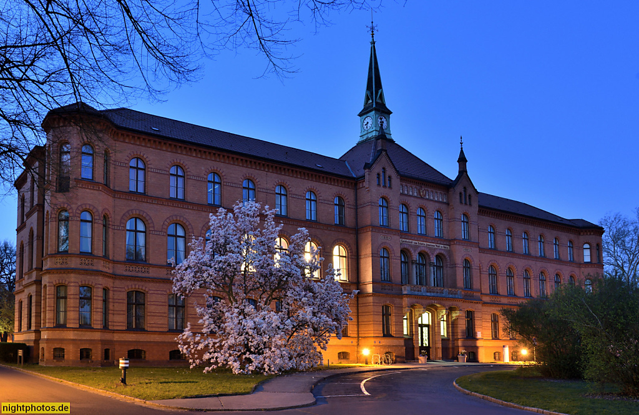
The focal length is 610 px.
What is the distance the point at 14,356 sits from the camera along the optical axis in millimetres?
38344

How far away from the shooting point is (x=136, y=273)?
3528 centimetres

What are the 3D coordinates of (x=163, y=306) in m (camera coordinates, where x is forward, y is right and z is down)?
(35.88, -9.17, 5.80)

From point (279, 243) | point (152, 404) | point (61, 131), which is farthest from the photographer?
point (279, 243)

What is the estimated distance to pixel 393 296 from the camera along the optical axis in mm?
45531

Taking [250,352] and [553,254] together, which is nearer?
[250,352]

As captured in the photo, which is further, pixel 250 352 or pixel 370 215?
pixel 370 215

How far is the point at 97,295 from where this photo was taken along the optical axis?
107ft

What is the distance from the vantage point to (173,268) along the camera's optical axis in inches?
1409

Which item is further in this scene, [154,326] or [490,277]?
[490,277]

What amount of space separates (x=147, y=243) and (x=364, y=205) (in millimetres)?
17098

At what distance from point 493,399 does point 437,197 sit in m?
32.8

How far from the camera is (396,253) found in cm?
4662

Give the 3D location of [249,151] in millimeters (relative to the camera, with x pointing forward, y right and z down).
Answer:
(42531, -4841, -3886)

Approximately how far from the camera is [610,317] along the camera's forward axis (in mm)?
19328

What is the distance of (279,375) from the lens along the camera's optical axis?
28219mm

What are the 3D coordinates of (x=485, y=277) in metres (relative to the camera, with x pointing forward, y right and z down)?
(55.50, 15.04, 6.37)

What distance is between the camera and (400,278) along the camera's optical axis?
154ft

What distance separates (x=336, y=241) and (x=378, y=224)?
3537 mm

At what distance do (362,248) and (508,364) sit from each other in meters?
14.9

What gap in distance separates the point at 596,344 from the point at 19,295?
35.9 metres

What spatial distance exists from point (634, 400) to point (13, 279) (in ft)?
255

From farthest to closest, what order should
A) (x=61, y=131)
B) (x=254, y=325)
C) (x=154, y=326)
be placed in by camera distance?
(x=154, y=326)
(x=254, y=325)
(x=61, y=131)
